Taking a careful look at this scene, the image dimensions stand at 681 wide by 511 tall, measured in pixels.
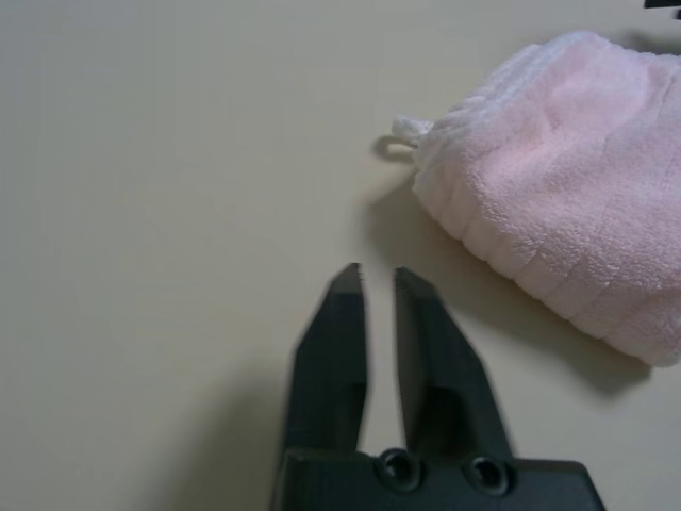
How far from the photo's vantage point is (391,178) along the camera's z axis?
8.37 inches

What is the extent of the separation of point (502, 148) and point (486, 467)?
0.454 ft

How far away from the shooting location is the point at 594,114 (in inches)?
7.64

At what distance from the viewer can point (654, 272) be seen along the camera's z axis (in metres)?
0.15

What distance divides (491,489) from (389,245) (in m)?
0.13

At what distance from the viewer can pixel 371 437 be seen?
0.476 ft

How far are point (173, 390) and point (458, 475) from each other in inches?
4.56

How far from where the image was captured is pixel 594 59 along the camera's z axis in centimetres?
21.3

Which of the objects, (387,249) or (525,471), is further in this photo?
(387,249)

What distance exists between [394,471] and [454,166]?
0.426ft

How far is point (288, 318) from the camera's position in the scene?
0.17 m

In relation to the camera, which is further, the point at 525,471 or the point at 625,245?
the point at 625,245

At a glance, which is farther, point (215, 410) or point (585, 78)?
point (585, 78)

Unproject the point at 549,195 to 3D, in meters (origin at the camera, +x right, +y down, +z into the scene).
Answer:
(0.082, -0.025, 0.166)

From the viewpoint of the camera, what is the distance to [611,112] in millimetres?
196

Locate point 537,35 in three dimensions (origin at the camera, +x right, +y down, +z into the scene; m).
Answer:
(0.143, -0.162, 0.305)

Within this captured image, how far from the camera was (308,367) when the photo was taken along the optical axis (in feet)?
0.28
